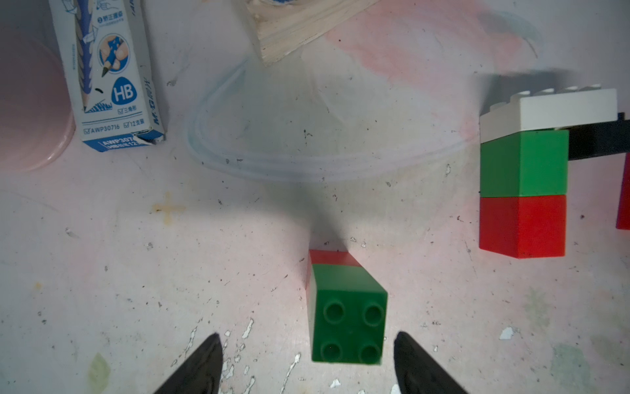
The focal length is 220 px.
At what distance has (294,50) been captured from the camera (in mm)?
161

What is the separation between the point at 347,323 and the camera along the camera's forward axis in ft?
0.313

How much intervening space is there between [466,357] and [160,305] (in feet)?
0.819

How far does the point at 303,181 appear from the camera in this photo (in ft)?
0.551

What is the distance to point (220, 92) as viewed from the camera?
6.37 inches

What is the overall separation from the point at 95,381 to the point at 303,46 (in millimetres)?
289

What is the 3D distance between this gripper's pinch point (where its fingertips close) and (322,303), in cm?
1.4

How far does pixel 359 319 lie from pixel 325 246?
0.259ft

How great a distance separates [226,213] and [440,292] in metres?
0.179

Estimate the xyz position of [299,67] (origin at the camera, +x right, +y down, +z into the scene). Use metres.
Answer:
(-0.007, -0.098, 0.162)

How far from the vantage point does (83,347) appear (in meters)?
0.171

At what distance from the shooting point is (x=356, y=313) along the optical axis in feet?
0.313

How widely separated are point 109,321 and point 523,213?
306mm

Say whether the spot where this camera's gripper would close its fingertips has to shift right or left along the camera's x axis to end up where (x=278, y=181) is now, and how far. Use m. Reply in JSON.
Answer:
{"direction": "left", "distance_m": 0.023}

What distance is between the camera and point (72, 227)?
164 millimetres

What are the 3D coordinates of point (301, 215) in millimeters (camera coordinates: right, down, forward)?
(-5, 4, 170)

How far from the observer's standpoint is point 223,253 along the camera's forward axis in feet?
0.557

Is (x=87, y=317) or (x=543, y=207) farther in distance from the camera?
(x=87, y=317)

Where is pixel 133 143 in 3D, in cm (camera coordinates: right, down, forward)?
(-12.3, -4.4, 15.5)

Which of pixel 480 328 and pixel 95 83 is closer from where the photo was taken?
pixel 95 83

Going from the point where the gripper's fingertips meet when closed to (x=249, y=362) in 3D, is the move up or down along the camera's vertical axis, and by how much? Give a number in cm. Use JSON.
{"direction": "down", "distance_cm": 6.2}

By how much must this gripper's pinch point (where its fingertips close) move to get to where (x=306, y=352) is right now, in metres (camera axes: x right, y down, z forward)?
(-0.001, 0.055, 0.082)

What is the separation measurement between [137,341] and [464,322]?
0.261m

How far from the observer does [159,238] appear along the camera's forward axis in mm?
167
